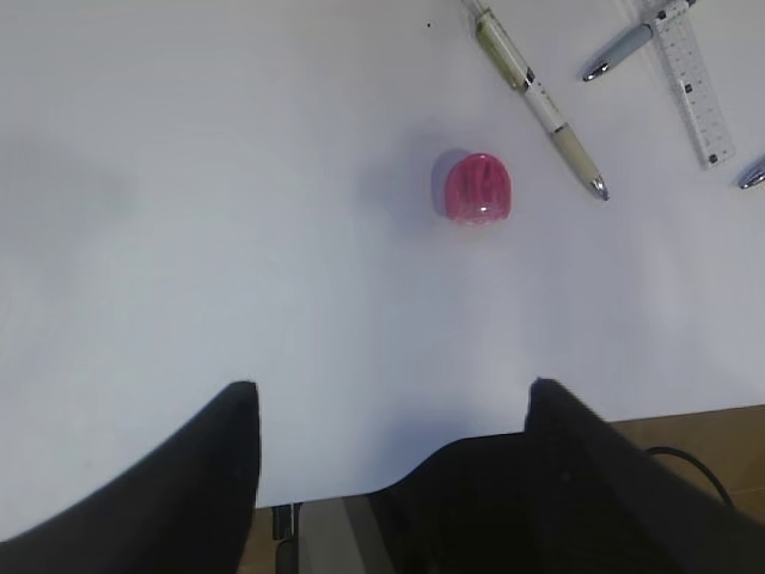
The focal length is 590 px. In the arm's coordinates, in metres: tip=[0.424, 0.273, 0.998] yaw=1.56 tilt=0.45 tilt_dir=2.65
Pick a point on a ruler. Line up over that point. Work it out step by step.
Ruler: pixel (667, 18)
Spot straight below the gripper: (304, 331)
Error right in the image ≈ 0.228 m
Error up in the image ≈ 0.200 m
Image right, in the arm's axes = (cos(yaw), sin(yaw)) = (cos(1.56), sin(1.56)) = (0.011, 1.000)
Image up, in the arm's axes = (-sin(yaw), cos(yaw)) = (-1.000, 0.011)
Move = error right × image right + error up × image up = 0.228 × (0.011, 1.000) + 0.200 × (-1.000, 0.011) = (-0.197, 0.230) m
Goal = tip + move = (0.424, 0.273) + (-0.197, 0.230) = (0.227, 0.503) m
Distance to move = √((-0.197)² + 0.230²) = 0.303 m
Already lined up (within 0.02 m)? 0.303 ≥ 0.02, so no
